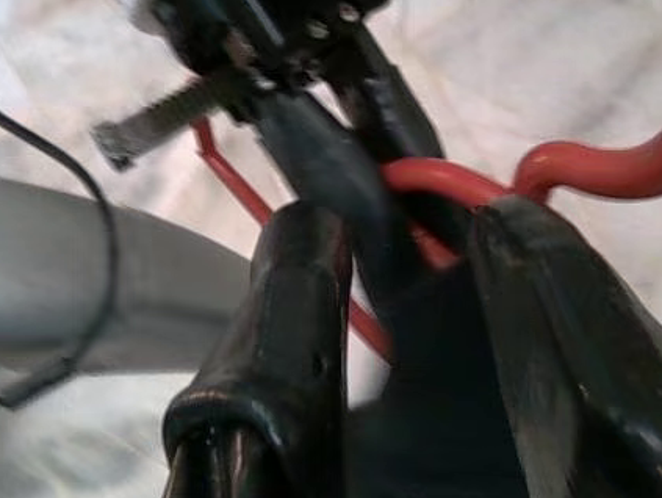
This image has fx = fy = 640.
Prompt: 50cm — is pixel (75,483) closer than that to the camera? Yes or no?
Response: no

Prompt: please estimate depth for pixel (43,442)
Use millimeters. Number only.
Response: 949

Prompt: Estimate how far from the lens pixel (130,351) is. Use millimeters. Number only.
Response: 328

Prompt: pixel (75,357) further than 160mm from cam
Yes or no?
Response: yes

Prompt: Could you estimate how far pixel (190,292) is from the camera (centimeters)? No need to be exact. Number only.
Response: 34

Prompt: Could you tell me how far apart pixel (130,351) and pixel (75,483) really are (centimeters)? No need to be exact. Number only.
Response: 69

